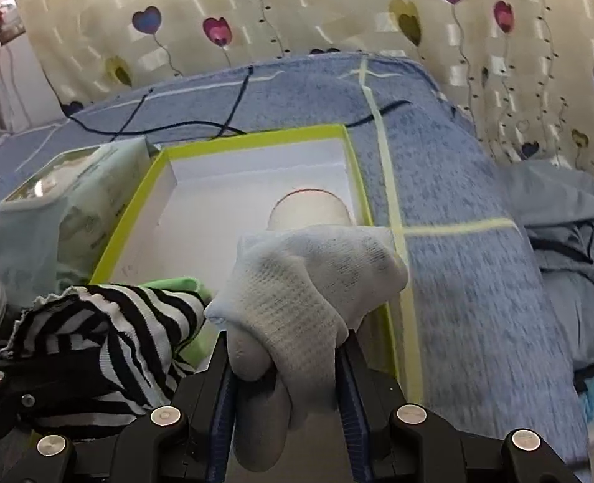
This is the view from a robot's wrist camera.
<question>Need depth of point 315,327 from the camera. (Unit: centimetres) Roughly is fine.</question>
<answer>10 cm</answer>
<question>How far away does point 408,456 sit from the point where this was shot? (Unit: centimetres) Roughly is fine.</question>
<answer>7 cm</answer>
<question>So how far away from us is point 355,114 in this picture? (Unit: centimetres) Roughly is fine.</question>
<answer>35 cm</answer>
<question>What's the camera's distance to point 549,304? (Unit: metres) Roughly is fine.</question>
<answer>0.18 m</answer>
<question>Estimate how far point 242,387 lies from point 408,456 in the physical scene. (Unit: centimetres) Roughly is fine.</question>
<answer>5 cm</answer>
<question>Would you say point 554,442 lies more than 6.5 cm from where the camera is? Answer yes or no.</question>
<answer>yes</answer>
